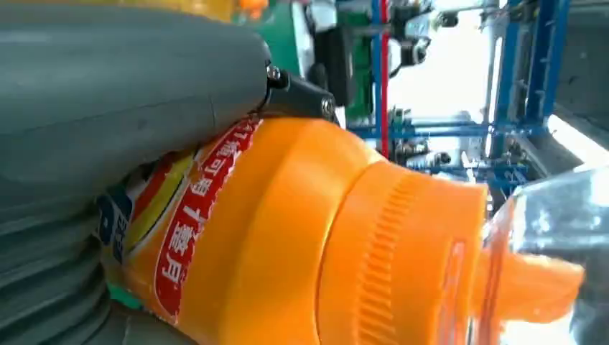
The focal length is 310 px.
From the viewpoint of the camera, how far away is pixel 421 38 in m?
3.469
